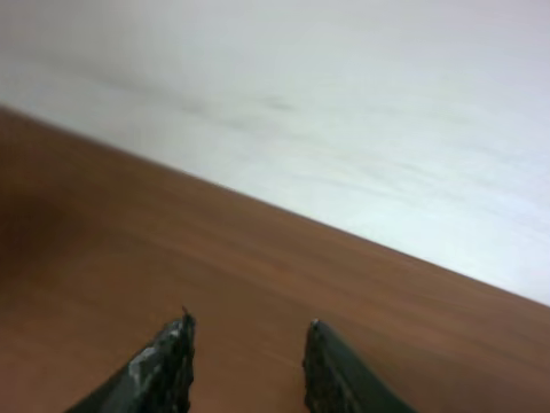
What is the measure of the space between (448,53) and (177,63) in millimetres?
332

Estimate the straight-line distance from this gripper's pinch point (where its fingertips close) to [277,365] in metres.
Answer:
0.354

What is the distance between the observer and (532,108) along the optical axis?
0.401 meters

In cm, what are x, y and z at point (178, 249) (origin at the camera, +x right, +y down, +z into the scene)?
(-13.3, 5.9, 50.3)

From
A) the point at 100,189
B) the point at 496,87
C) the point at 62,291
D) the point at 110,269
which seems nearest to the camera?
the point at 496,87

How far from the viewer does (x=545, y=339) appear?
51.8cm

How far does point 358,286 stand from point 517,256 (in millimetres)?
221

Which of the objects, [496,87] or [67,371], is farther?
[496,87]

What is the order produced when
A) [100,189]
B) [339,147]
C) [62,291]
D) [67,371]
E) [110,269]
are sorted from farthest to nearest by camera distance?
[100,189], [339,147], [110,269], [62,291], [67,371]

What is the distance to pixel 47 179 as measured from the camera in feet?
1.785

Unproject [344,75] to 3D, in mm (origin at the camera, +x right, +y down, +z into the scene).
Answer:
(81, -154, 440)

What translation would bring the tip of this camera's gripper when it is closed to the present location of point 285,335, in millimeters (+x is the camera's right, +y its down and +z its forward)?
(18, 120, 351)

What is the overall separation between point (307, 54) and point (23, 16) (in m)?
0.428

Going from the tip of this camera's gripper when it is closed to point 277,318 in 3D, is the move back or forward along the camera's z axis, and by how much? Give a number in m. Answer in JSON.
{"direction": "forward", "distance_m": 0.364}

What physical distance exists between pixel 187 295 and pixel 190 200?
0.554ft

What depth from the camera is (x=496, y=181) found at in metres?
0.463

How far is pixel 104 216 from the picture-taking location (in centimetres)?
51.8

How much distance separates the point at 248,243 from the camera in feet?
1.750

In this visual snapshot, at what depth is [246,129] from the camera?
20.88 inches

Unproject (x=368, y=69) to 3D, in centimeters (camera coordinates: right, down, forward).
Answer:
(10.6, -15.6, 42.8)

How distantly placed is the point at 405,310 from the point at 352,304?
0.073 meters

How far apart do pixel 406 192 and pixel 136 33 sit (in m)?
0.420

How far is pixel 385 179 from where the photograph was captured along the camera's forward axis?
51.1 cm

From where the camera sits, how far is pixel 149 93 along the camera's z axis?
54.2 centimetres

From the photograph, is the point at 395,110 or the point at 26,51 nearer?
the point at 395,110

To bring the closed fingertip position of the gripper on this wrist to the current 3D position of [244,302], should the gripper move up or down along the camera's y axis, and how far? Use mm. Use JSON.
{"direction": "down", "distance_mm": 86}

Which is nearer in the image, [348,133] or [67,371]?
[67,371]
